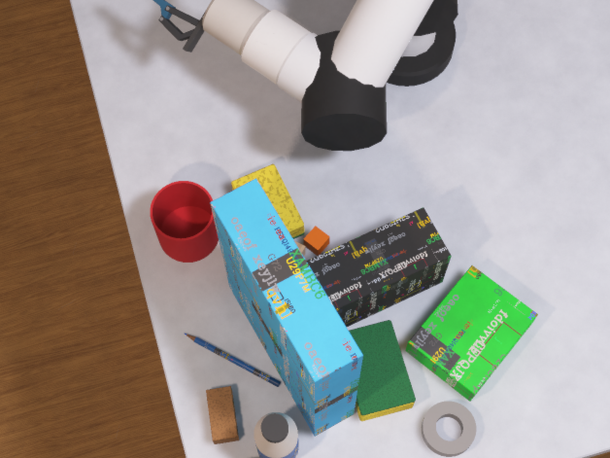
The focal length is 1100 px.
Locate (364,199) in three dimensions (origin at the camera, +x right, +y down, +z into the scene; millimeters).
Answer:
(77, -38, 1425)

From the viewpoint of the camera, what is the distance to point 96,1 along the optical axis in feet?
5.049

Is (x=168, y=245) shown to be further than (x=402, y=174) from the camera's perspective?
No

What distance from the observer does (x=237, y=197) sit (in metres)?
1.123

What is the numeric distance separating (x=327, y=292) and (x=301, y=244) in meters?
0.117

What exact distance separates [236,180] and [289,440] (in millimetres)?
357

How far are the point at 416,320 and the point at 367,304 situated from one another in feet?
0.279

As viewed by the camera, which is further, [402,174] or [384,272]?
[402,174]

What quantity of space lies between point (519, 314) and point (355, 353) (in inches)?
13.18

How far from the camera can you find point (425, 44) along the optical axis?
1445mm

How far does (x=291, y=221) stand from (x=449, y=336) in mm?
242

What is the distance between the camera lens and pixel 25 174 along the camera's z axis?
2256mm

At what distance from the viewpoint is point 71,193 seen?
2.240 metres

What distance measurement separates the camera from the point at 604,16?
1.522m

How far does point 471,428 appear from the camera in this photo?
51.11 inches

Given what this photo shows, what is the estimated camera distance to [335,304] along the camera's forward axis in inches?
50.03

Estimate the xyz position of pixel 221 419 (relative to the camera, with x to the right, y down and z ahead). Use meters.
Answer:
(-0.098, 0.226, 1.296)

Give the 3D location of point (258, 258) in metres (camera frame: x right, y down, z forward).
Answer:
(-0.046, 0.029, 1.099)

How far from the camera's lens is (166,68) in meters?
1.499

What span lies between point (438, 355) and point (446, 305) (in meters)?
0.063
